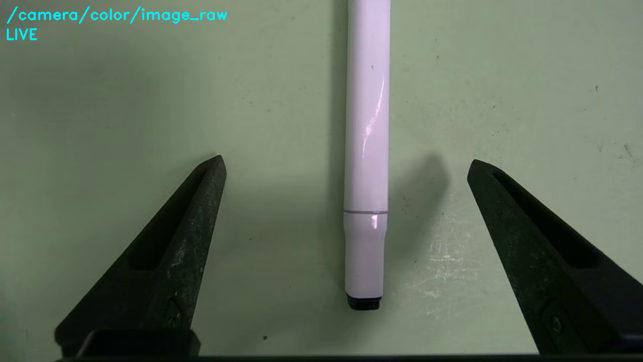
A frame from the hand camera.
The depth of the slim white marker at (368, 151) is 12.1 centimeters.
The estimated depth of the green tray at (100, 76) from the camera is 11.8 centimeters.
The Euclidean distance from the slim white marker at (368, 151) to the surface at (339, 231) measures 3.4 centimeters.
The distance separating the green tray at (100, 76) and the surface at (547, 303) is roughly 15.7 centimeters.
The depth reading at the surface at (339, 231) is 13.0 centimeters.
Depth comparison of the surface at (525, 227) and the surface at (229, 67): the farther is the surface at (229, 67).
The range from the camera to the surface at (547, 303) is 7.8 centimeters.
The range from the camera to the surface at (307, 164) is 12.9 centimeters.
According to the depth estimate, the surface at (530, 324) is 8.4 centimeters from the camera.
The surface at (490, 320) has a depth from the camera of 13.9 centimeters.
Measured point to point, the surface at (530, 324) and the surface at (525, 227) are 2.5 centimeters apart.
